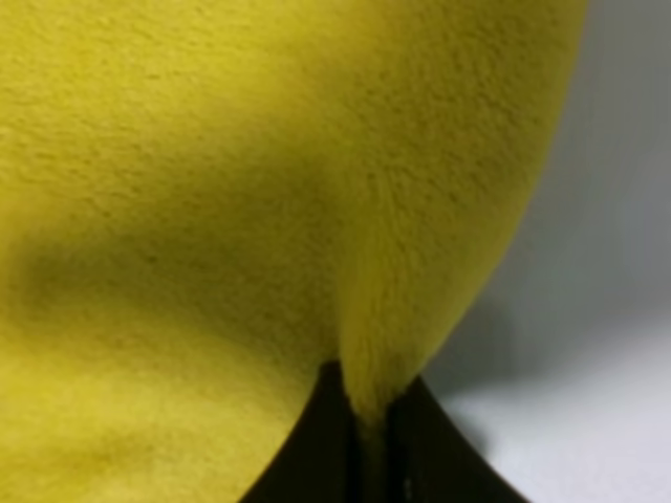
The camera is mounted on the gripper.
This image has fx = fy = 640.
Q: Please tell me the depth of the point at (121, 345) as seen from the camera.
A: 128 millimetres B: 31 millimetres C: 63 millimetres
A: A: 128 millimetres
Q: The point at (651, 487) vs the point at (133, 174), which is nearer the lens?
A: the point at (651, 487) B: the point at (133, 174)
A: B: the point at (133, 174)
Q: In this picture, how far from the camera is the point at (280, 246)?
A: 343 millimetres B: 205 millimetres C: 122 millimetres
A: C: 122 millimetres
Q: From this vantage point, how far off is the point at (160, 240)?
A: 122 millimetres B: 947 millimetres C: 479 millimetres D: 242 millimetres
A: A: 122 millimetres
